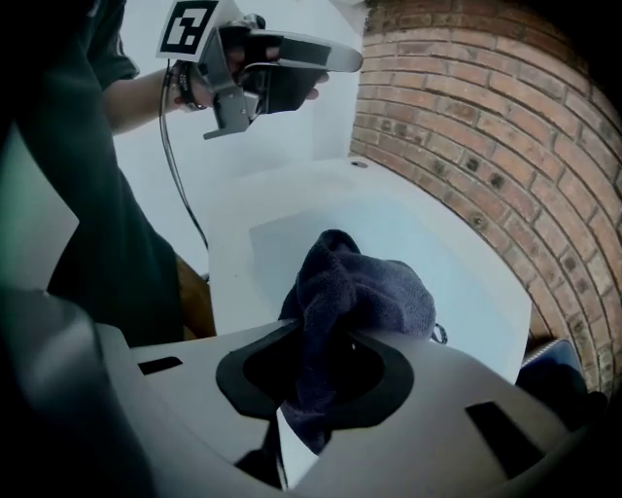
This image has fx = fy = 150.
Point (210,237) is how far from point (383,143) (metres)?
Answer: roughly 0.635 m
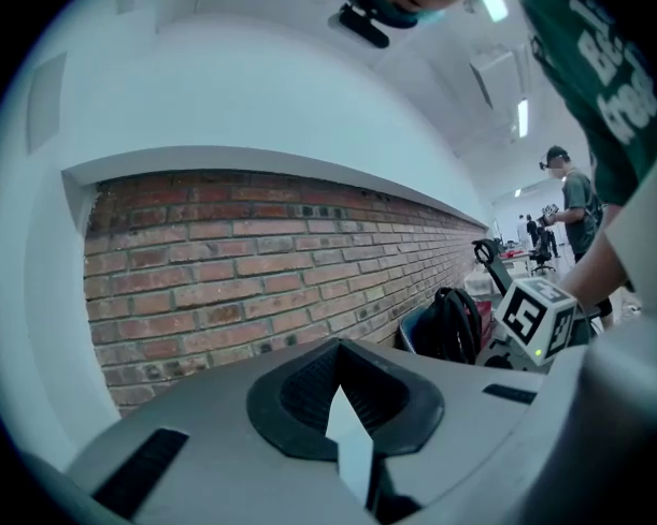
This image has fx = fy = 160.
Point (440,160) is how far from point (356,238) (metres)?
Answer: roughly 1.486 m
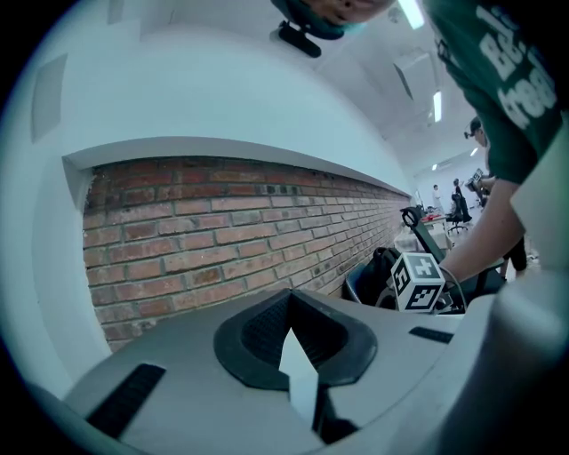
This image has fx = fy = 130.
Point (314,267) is how far from point (257,137) (metres)?
Answer: roughly 0.598 m
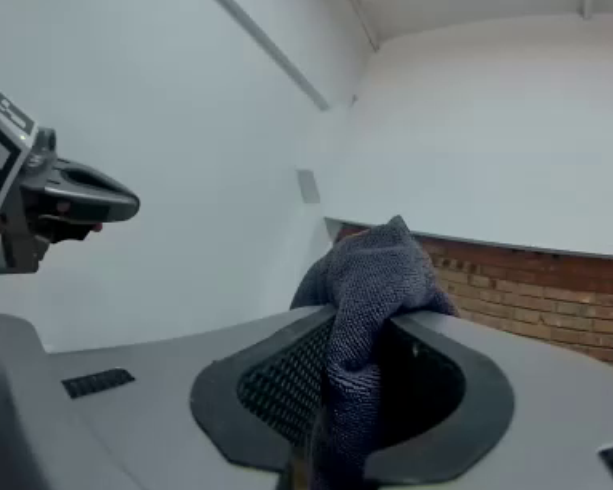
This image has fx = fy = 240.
Point (559,239) is how far from point (352,56) (metres)?
Answer: roughly 1.854 m
